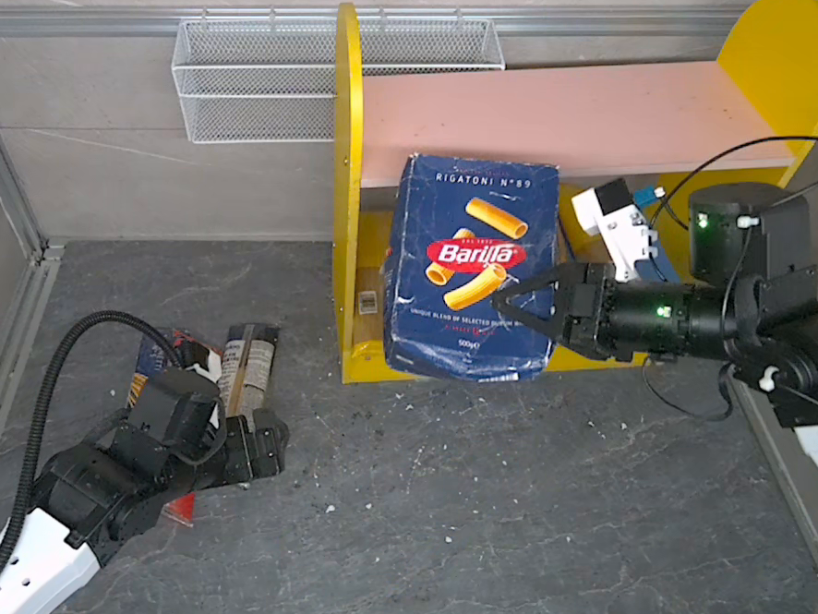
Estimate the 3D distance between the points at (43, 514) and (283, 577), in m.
0.441
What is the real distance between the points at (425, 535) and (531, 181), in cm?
50.4
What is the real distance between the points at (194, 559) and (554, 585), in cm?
46.0
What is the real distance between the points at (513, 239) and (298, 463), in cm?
49.5
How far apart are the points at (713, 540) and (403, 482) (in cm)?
41.0
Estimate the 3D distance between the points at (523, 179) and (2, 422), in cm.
82.4
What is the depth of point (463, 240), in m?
0.620
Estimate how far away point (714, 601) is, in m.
0.838
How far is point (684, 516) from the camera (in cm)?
91.5
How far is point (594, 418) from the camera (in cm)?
100.2
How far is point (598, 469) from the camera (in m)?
0.948
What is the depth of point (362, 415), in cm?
100.1
